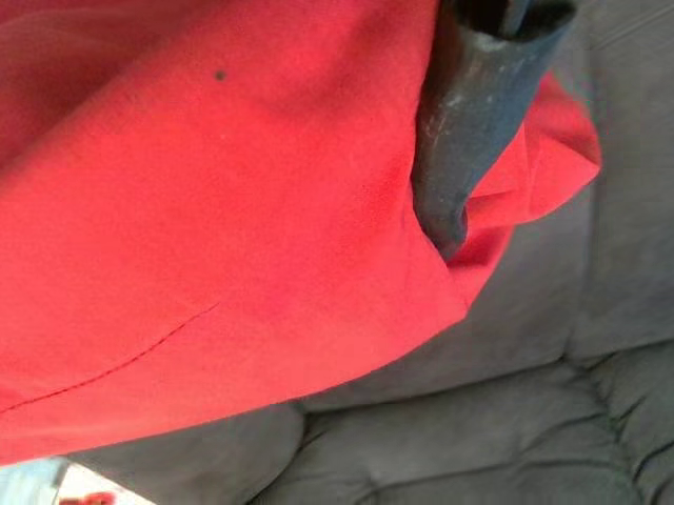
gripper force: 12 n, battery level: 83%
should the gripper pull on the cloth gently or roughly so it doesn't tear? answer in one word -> gently
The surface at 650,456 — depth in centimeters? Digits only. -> 61.0
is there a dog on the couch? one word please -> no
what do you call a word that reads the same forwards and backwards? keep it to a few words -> a palindrome
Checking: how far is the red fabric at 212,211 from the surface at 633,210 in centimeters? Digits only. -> 53.8
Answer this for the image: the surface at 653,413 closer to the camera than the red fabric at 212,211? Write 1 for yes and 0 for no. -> 0
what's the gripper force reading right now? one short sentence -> the gripper force is 12 n.
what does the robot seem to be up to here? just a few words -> handling a piece of cloth
